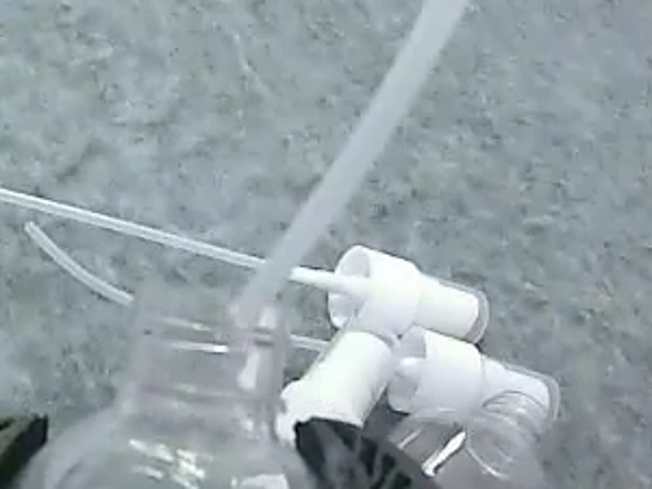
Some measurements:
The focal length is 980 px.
[request] What's the z-distance of the spot at pixel (479, 374) from the camera?
[reply] 27.1 cm
[request] What distance is the spot at pixel (148, 283) from the camera at?
[reply] 25.7 cm
[request] What distance is the spot at pixel (207, 14) from the camera at?
[reply] 33.4 cm
[request] Does the camera see the spot at pixel (83, 233) from a shorter distance than the spot at pixel (383, 72)? Answer yes or no.
[reply] Yes
[request] Where along the depth axis is the spot at pixel (361, 179), counting from the camera?
[reply] 32.3 cm
[request] Given 70 cm, is the spot at pixel (448, 122) nearer the camera than that? Answer yes or no.
[reply] Yes
[request] Judging from the image, how far is the spot at pixel (479, 374) from the spot at pixel (383, 72)?
[reply] 13.4 cm
